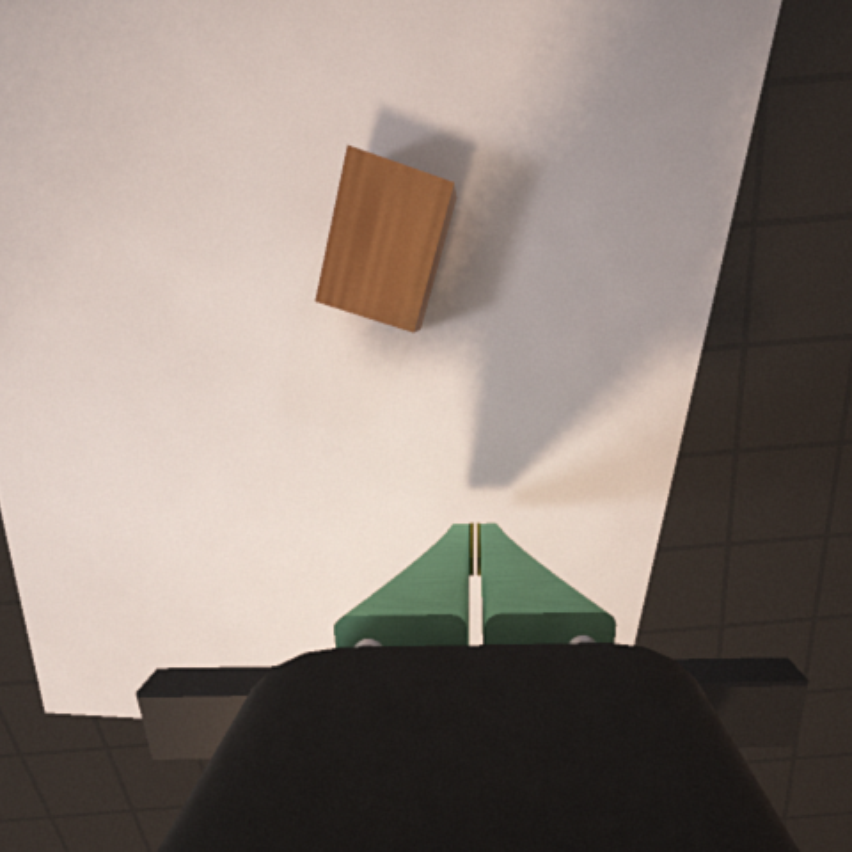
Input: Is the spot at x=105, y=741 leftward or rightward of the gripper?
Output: For the spot at x=105, y=741, it's left.
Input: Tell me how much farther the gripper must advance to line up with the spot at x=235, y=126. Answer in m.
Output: About 0.012 m.
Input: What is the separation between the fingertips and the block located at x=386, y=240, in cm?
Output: Distance is 8.6 cm.
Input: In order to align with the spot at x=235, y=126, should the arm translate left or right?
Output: For the spot at x=235, y=126, it's left.
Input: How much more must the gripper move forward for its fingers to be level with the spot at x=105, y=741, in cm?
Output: Looks like 1.5 cm.
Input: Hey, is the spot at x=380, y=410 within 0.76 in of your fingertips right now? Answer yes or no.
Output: No
